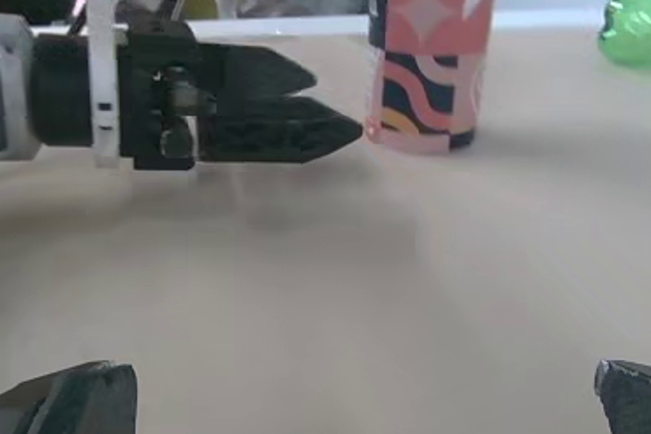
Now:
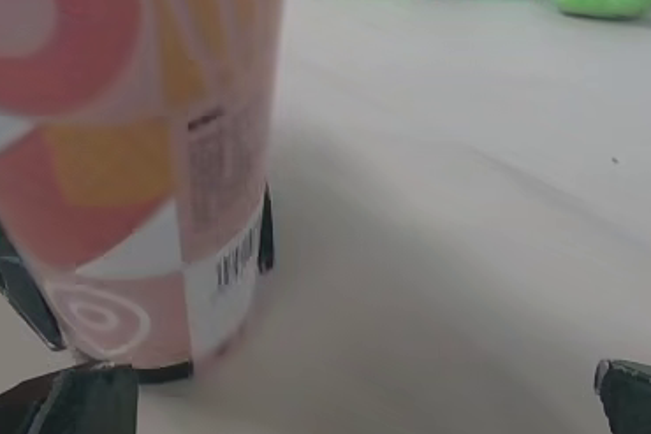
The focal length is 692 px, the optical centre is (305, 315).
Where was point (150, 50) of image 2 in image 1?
moved
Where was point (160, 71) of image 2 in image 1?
moved
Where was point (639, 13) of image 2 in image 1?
out of view
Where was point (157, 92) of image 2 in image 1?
moved
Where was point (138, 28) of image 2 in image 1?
moved
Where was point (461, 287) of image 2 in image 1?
out of view
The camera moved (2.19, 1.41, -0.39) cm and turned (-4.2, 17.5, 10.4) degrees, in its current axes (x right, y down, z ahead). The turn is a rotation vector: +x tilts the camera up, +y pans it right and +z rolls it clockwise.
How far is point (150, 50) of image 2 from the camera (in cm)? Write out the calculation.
In image 1: it moved, so can't triangulate
Estimated depth ~ 10.1 cm
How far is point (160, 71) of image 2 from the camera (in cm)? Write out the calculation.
In image 1: it moved, so can't triangulate
Estimated depth ~ 10.5 cm
